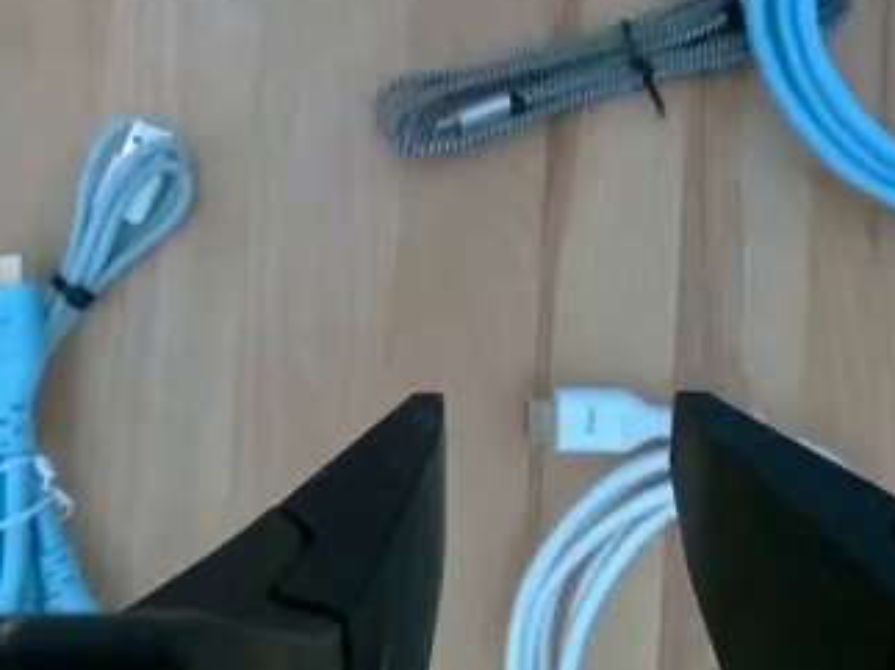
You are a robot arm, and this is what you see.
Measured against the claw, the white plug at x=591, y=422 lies right.
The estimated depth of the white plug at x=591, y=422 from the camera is 28 cm.
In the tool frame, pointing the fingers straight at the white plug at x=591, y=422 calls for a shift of 3 cm to the right and 9 cm down.
